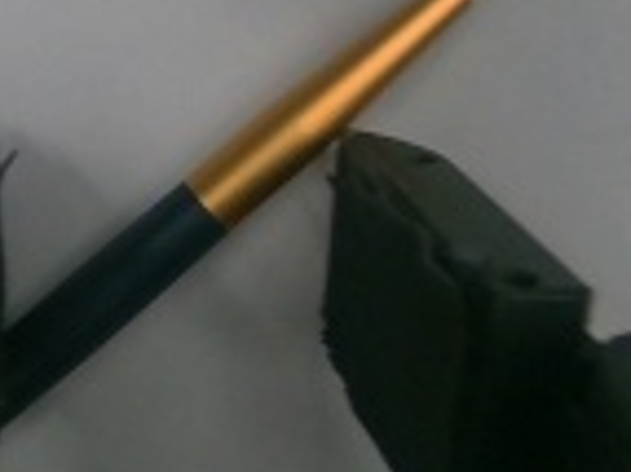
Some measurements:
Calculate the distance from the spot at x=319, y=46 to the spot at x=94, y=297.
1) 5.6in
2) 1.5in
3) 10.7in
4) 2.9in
2
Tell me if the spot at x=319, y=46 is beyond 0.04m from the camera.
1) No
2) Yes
2
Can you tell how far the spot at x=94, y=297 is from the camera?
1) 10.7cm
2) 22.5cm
1
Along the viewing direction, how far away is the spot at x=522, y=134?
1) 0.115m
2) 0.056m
1
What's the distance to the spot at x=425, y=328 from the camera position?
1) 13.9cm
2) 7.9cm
2
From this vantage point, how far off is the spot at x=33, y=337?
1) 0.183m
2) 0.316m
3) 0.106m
3
